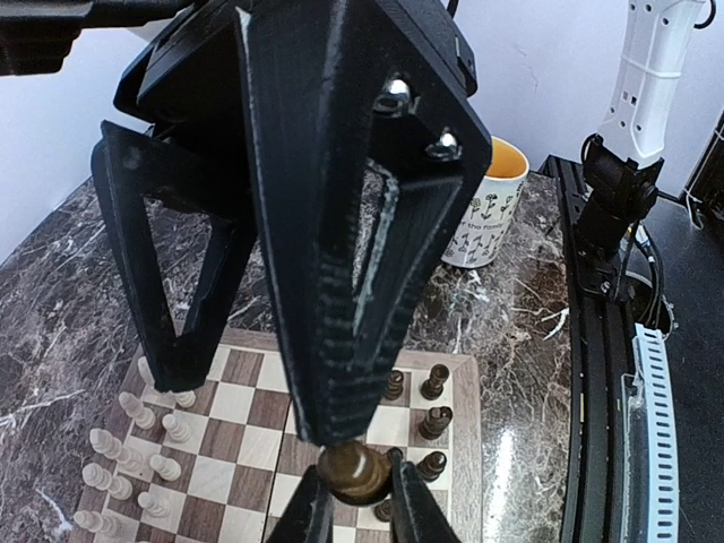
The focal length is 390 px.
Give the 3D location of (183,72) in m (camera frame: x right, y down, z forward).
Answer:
(-0.039, -0.047, 0.077)

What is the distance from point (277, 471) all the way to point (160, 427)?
0.320 feet

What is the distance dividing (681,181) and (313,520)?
0.785 meters

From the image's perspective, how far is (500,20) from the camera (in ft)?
1.518

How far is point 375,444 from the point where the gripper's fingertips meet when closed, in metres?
0.175

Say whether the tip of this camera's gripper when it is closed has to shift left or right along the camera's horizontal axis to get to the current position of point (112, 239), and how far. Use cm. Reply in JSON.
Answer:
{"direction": "left", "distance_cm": 7.1}

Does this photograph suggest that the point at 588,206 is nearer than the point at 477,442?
No

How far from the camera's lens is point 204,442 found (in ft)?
0.814

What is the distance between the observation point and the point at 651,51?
22.2 centimetres

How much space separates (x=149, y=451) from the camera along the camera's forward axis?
0.239m

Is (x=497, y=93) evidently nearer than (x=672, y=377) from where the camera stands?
No

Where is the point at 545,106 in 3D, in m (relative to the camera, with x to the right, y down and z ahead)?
(0.315, -0.271, 0.541)

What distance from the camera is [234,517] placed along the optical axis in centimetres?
21.3

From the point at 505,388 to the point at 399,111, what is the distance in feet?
0.995

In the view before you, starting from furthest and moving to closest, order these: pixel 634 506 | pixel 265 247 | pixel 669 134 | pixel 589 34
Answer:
pixel 669 134
pixel 589 34
pixel 634 506
pixel 265 247

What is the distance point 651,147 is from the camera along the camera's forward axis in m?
0.283

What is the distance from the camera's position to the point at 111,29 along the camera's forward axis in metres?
0.486

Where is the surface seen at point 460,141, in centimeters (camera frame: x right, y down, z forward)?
(2.4, -2.9, 7.9)

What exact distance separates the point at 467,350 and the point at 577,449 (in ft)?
0.446

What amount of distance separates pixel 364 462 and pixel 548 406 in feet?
0.929

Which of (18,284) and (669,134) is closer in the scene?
(18,284)

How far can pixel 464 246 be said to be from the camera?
0.374 metres

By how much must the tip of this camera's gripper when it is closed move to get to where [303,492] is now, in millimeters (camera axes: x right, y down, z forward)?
(-13, -6, -18)

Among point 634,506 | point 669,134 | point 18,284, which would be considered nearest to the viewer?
point 634,506

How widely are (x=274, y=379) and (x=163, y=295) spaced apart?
0.196 m

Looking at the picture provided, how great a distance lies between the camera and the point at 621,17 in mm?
399

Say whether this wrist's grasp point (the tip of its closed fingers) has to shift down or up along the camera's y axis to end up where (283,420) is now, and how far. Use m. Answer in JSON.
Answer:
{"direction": "down", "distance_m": 0.052}
